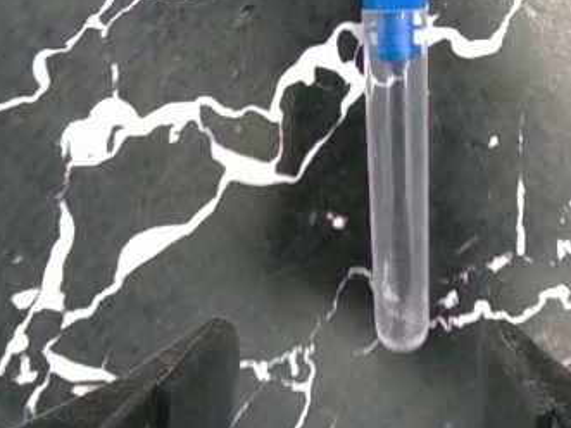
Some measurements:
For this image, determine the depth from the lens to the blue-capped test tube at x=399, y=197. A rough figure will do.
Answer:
167 mm
